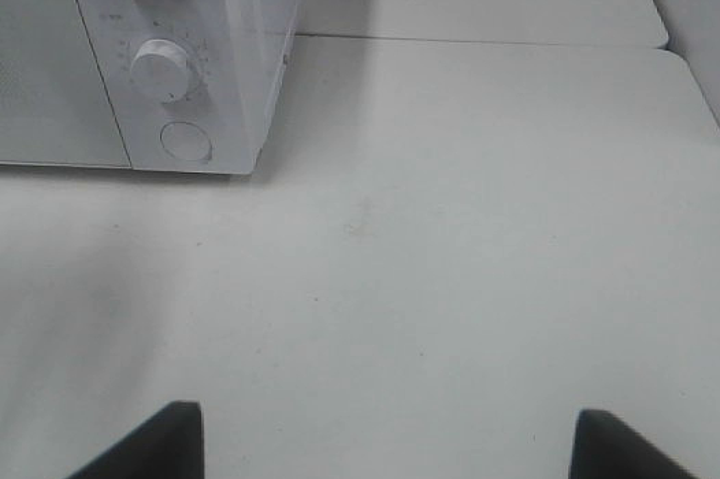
Operator: Along the direction of approach, how far does the microwave @ (149,71) lie ahead of the tips in millimeters?
Robot: 362
Operator: Tell me how far the end effector's fingertips are from the round button @ (185,143). (in millimeters)
Robot: 431
Operator: I need to line up with the microwave @ (149,71). How far sideways in millimeters? Positive means right.
Robot: -150
Operator: Up or down, and how much, to bring the fingers in line with the microwave @ (149,71) in the wrist camera picture in millimeters? Use signs: + is down.
Robot: -37
